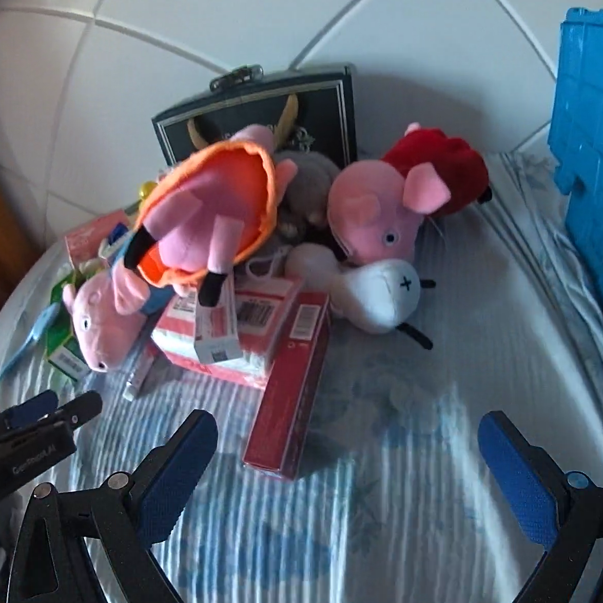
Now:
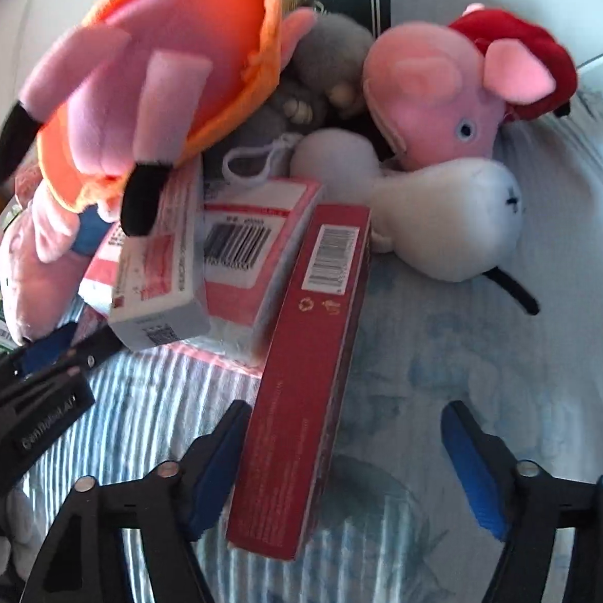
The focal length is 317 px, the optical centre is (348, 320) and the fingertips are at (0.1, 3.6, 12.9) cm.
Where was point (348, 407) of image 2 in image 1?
[317, 407]
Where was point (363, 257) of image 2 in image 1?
[323, 321]
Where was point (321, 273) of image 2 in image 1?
[299, 329]
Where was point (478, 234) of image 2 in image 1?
[386, 305]
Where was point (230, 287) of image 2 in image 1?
[252, 335]
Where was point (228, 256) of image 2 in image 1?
[251, 320]
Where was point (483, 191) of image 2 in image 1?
[386, 280]
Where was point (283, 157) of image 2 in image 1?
[280, 262]
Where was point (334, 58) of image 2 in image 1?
[309, 194]
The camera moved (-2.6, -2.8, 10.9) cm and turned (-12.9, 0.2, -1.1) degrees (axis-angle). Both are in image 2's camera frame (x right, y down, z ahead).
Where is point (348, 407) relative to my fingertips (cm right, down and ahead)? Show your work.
In image 1: (317, 407)
Lens distortion: small
With the camera's turn undone = (317, 407) rotated by (12.9, -0.2, 1.1) degrees = (316, 333)
Shift in y = 333 - 407 = -74 px
Pixels from centre = 333 - 320 = 13 px
Depth = (focal length * move down - pixels from centre * move ahead) / shift = (317 * (-2.8) - 13 * 10.9) / (-74) = (-887.6 - 141.7) / (-74) = -1029.3 / (-74) = 13.9 cm
Right of the camera = (x - centre x) * depth / focal length = (348 - 348) * 13.9 / 317 = 0.0 cm
Down from the camera = (y - centre y) * depth / focal length = (407 - 320) * 13.9 / 317 = 3.8 cm
Offset = (right, down, depth) - fingertips = (0.0, 3.8, 13.9) - (0.1, 3.6, 12.9) = (-0.1, 0.2, 1.0) cm
Between the fingers? maybe
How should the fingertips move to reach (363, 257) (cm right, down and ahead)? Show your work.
In image 1: (323, 321)
Lens distortion: small
With the camera's turn undone = (323, 321) rotated by (12.9, -0.2, 1.1) degrees = (322, 248)
Shift in x = 322 - 363 = -41 px
Pixels from centre = 322 - 348 = -26 px
Depth = (focal length * move right - pixels from centre * move ahead) / shift = (317 * (-2.6) - (-26) * 10.9) / (-41) = (-824.2 - (-283.4)) / (-41) = -540.8 / (-41) = 13.2 cm
Right of the camera = (x - centre x) * depth / focal length = (363 - 348) * 13.2 / 317 = 0.6 cm
Down from the camera = (y - centre y) * depth / focal length = (257 - 320) * 13.2 / 317 = -2.6 cm
Offset = (right, down, depth) - fingertips = (0.6, -2.6, 13.2) - (0.1, 3.6, 12.9) = (0.5, -6.2, 0.3) cm
Between the fingers? no
